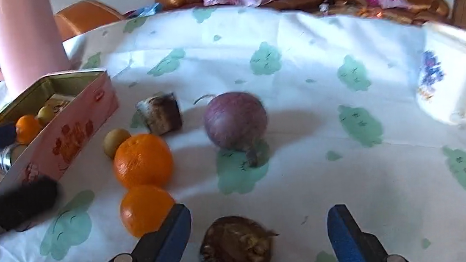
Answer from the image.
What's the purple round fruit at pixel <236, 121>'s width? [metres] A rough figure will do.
My estimate is 0.05 metres.

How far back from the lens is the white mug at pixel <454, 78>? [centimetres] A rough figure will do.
I'd say 21 centimetres.

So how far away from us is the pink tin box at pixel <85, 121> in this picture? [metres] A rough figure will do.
0.23 metres.

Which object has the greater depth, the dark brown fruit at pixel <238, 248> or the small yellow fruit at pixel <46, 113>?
Farther: the small yellow fruit

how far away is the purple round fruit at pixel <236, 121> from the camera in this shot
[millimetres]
I'd say 190 millimetres.

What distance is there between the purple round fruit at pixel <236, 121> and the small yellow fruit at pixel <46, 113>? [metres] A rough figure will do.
Roughly 0.26 metres.

